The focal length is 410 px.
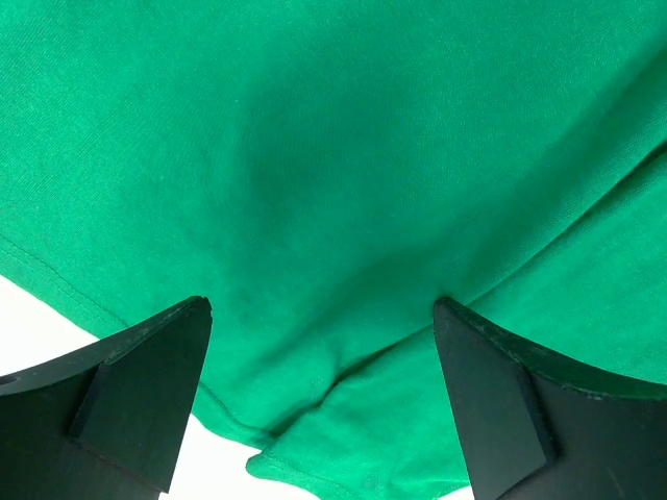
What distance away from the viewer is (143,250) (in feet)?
0.561

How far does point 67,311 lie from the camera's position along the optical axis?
0.644ft

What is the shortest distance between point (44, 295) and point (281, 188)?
0.135 metres

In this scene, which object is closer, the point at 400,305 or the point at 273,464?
the point at 400,305

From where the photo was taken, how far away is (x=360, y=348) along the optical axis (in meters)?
0.179

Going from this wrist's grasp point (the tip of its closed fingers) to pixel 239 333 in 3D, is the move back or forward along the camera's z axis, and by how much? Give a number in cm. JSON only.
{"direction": "forward", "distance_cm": 3.9}

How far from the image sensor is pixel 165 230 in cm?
16.4

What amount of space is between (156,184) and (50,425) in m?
0.104

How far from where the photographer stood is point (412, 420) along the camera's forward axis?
197 mm

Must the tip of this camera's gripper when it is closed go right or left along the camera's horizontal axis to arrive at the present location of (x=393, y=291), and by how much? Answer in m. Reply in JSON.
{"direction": "right", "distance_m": 0.028}

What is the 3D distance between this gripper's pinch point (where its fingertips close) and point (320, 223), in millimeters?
28

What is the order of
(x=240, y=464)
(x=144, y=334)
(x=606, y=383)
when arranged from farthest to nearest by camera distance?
(x=240, y=464) → (x=144, y=334) → (x=606, y=383)

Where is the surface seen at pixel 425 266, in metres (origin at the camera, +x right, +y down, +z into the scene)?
(0.034, 0.004, 0.153)

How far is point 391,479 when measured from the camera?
0.214 meters

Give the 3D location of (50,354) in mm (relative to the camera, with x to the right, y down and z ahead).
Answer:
(-154, 53, 216)

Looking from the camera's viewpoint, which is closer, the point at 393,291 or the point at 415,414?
the point at 393,291

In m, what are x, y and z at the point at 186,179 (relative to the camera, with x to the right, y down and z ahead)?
(-0.056, -0.028, 0.150)

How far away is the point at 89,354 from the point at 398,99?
108 mm

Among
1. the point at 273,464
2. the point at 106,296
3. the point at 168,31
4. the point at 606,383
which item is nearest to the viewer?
the point at 606,383

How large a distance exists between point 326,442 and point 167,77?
175mm

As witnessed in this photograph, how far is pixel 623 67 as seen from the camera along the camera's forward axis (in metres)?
0.111

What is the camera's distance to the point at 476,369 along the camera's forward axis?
0.335 feet

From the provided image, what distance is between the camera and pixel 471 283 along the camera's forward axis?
151 mm

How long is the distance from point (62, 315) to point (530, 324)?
0.216 meters

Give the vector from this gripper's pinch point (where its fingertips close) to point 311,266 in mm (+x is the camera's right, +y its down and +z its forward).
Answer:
(-4, -12, 13)

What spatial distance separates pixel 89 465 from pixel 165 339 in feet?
0.124

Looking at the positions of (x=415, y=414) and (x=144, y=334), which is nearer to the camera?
(x=144, y=334)
